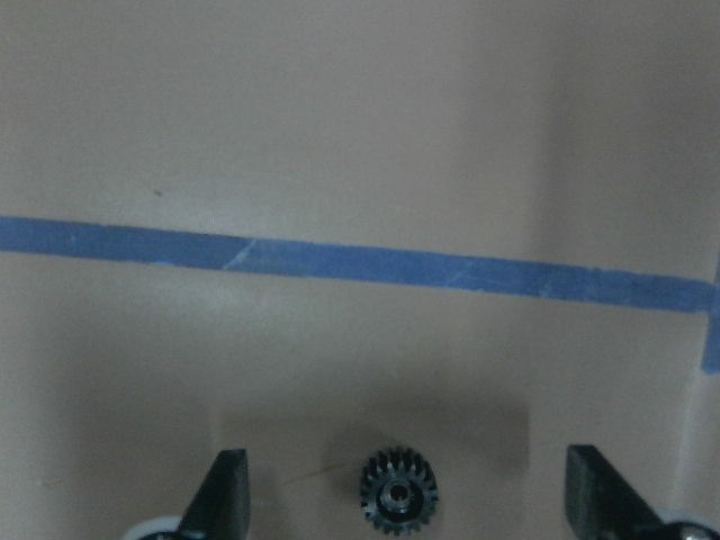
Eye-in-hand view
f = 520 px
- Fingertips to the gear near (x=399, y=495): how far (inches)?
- Approx. 0.5 in.
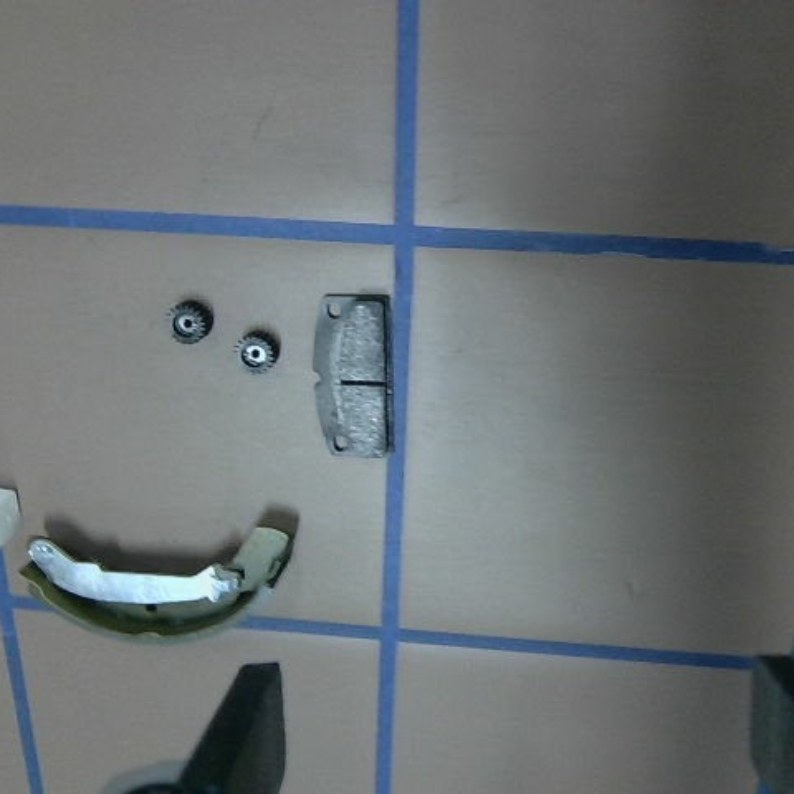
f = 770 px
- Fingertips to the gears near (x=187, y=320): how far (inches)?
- Approx. 11.9 in.
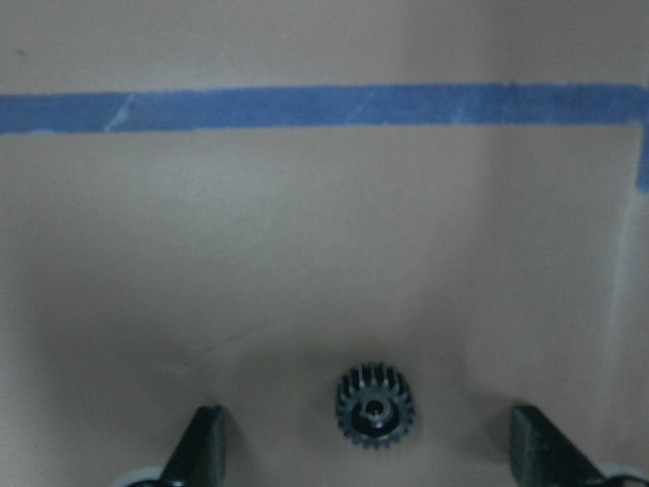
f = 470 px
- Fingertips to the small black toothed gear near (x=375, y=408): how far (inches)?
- Approx. 1.0 in.
